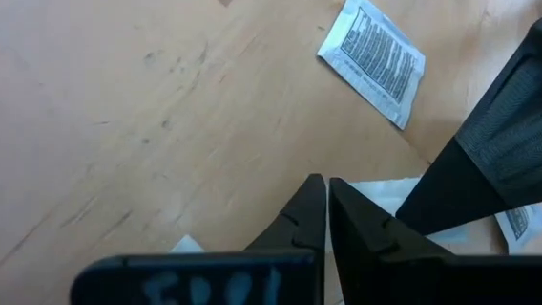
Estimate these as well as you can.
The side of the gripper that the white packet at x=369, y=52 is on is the right.
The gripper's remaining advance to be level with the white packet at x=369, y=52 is 2.2 in.
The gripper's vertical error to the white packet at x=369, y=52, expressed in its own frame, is 1.7 in up.
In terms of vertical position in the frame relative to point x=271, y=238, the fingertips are further up.
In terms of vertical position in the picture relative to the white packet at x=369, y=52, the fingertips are further down.
